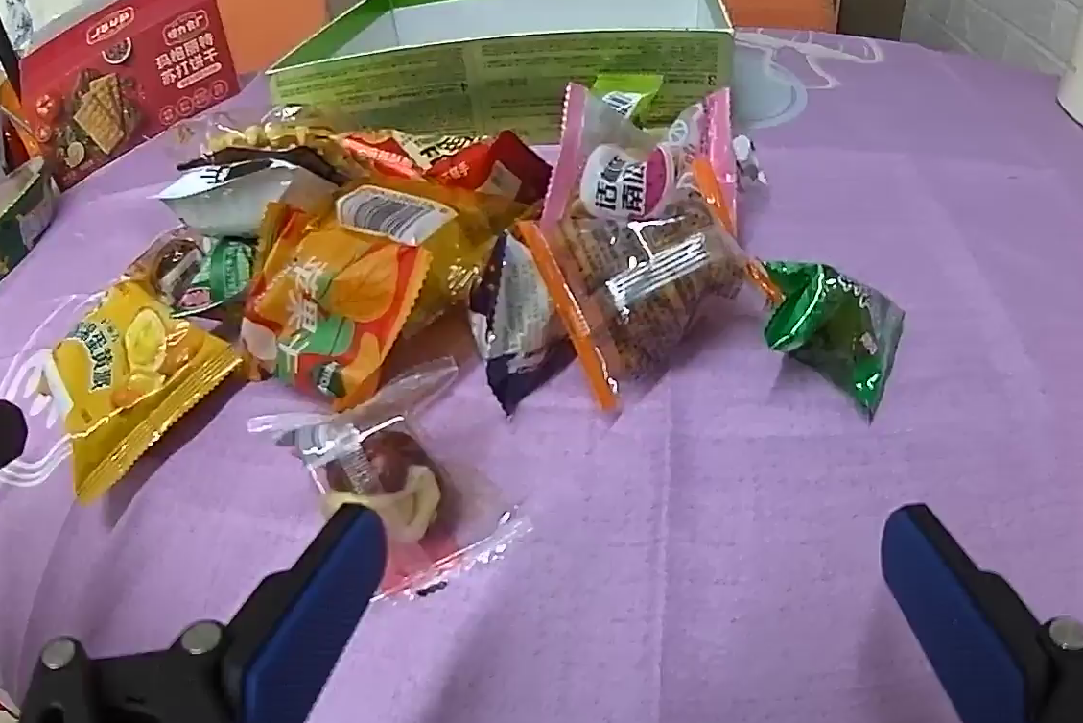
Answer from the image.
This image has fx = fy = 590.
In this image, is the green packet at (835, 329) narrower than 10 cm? yes
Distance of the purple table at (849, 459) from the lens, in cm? Around 18.0 cm.
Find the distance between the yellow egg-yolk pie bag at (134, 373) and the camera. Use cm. I'd say 17.6 cm.
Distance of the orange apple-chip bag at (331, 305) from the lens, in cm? That's 18.5 cm.
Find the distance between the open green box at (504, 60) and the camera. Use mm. Roughly 285 mm.
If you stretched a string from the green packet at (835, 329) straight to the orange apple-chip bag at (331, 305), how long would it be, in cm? Somewhere around 17.1 cm.
